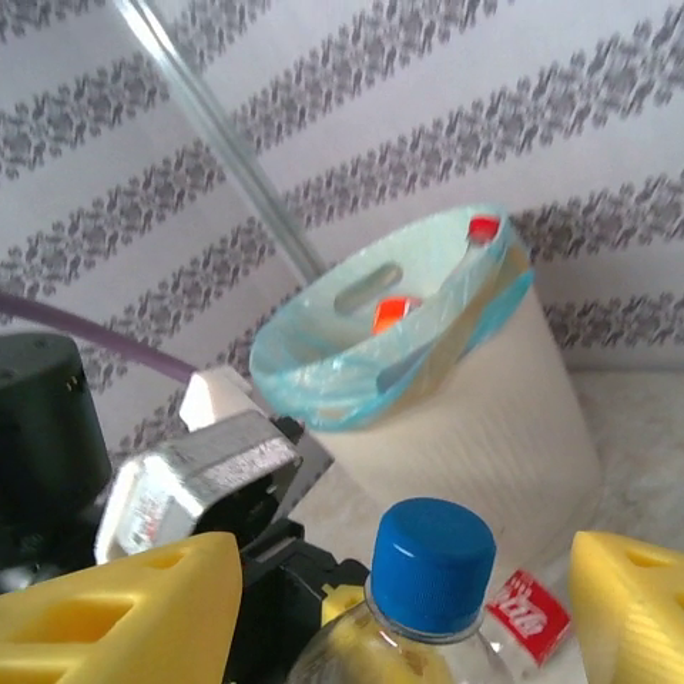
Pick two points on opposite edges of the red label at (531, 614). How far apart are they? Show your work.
True span: about 4.3 cm
Edges: (513, 633), (551, 595)
Apparent span = sqrt((551 - 513)^2 + (633 - 595)^2) = 54 px
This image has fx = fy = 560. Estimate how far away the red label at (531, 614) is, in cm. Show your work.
Distance = focal length * true span / apparent span = 560 * 4.3 / 54 = 44.6 cm
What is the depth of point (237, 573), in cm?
9.3
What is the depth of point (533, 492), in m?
0.496
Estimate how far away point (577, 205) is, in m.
0.605
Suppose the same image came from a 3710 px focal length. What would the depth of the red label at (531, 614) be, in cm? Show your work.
Distance = focal length * true span / apparent span = 3710 * 4.3 / 54 = 295.4 cm
